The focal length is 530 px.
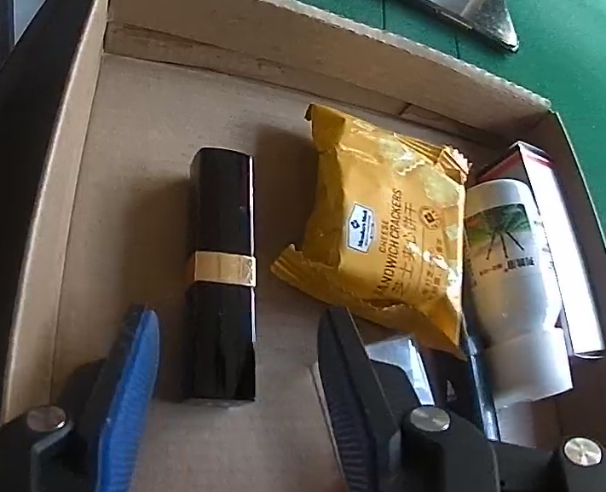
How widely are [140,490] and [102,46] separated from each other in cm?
13.6

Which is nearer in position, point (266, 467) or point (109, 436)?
point (109, 436)

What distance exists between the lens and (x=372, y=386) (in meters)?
0.091

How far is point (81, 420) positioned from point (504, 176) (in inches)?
7.18

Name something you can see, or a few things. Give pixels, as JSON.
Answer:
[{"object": "tan paper band", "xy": [222, 278]}]

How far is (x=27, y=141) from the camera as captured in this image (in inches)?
5.90

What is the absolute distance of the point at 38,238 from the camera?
0.334 feet

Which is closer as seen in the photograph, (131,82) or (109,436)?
(109,436)

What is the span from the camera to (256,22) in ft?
0.534

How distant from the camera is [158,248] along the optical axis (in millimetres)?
146

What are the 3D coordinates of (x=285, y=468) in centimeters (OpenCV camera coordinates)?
(-0.3, 6.1, 13.6)

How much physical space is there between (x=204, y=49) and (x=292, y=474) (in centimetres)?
13.9

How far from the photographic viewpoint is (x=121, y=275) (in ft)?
0.453

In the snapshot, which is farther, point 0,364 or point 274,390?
point 274,390

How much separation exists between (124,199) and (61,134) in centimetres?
3.6

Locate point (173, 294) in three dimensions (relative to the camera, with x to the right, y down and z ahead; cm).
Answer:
(-3.6, 1.4, 14.2)

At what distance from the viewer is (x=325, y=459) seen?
141 mm

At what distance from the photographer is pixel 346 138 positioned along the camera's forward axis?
160mm
